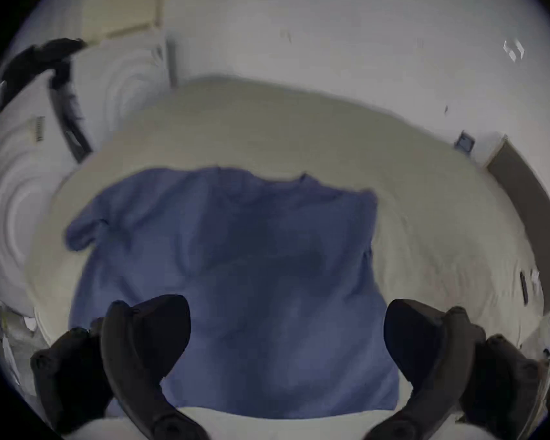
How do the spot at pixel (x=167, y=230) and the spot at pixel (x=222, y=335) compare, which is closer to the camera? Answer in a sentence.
The spot at pixel (x=222, y=335) is nearer.
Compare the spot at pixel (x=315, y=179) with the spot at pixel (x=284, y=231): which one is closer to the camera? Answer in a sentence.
Pretty sure it's the spot at pixel (x=284, y=231).
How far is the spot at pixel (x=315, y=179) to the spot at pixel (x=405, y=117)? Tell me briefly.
Around 0.896 m.
